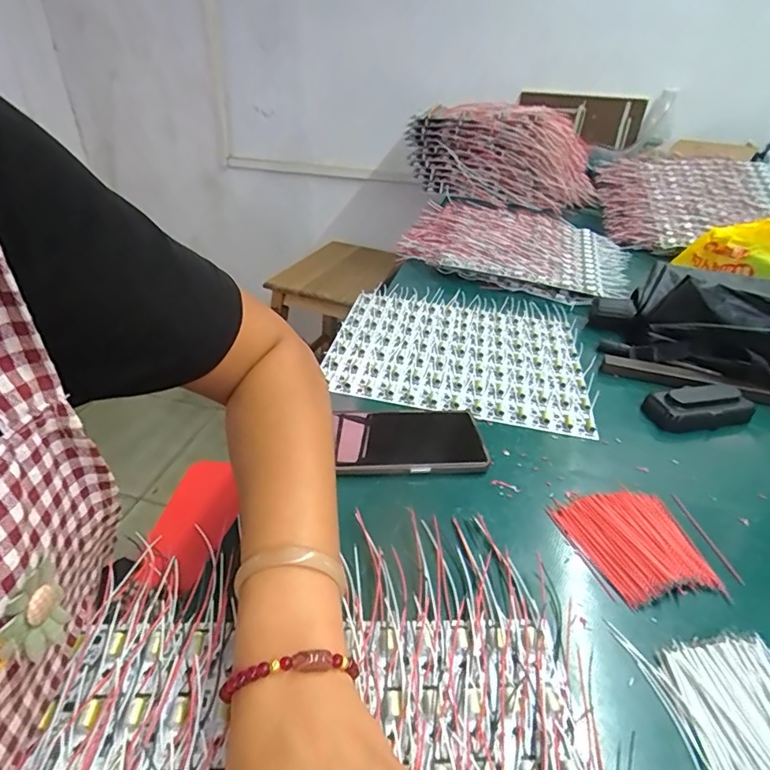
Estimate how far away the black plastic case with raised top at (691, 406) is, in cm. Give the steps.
Endpoints: (643, 414), (753, 403)
Physical size ≈ 11.7 cm
Size in pixels = sqrt((753 - 643)^2 + (414 - 403)^2) = 111 px
Focal length ≈ 490 px
Distance = focal length * physical size / size in pixels = 490 * 11.7 / 111 = 51.6 cm
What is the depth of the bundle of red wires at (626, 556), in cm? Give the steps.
Endpoints: (548, 512), (726, 593)
Physical size ≈ 15.1 cm
Size in pixels = sqrt((726 - 548)^2 + (593 - 512)^2) = 196 px
Distance = focal length * physical size / size in pixels = 490 * 15.1 / 196 = 37.8 cm
